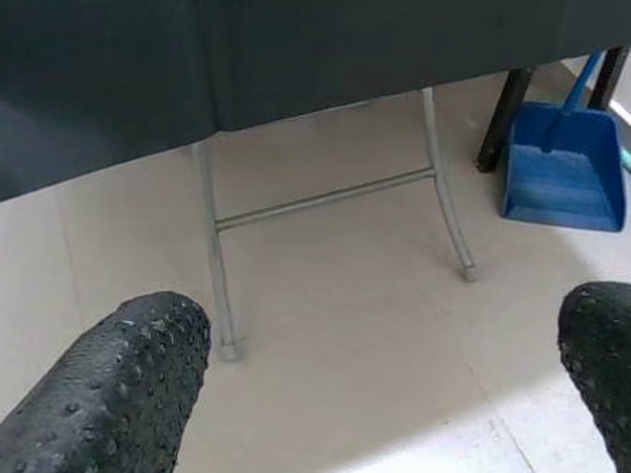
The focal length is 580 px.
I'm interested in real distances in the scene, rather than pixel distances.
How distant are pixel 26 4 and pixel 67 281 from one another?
76.3cm

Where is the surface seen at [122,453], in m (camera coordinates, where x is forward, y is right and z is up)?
(0.066, -0.022, -0.025)

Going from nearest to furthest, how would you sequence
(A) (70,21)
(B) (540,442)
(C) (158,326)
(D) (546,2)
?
1. (C) (158,326)
2. (A) (70,21)
3. (D) (546,2)
4. (B) (540,442)

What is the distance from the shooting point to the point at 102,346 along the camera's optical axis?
75mm

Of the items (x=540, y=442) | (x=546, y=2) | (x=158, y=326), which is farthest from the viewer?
(x=540, y=442)

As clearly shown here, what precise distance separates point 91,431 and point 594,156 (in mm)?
1287

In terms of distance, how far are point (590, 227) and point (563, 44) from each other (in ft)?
2.554

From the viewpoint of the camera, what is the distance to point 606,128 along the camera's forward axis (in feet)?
3.747

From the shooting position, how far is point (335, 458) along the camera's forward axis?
0.814 metres

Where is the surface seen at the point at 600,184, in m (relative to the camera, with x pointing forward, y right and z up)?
(1.158, 0.590, 0.107)

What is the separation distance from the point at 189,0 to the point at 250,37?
39 mm

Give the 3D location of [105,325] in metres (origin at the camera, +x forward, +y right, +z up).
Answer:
(0.082, -0.030, -0.013)

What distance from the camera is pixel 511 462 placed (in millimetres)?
824

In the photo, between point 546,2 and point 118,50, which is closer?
point 118,50

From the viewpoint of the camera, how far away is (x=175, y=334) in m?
0.087

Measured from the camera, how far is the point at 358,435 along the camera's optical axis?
32.87 inches

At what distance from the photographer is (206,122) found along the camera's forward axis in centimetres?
34.8

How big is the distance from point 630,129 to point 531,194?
0.301 meters

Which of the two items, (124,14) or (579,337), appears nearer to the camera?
(579,337)

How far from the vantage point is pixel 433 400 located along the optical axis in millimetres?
875

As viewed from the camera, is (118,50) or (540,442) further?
(540,442)

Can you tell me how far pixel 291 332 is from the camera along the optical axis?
92.3 centimetres

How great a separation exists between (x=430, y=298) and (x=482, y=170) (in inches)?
13.58
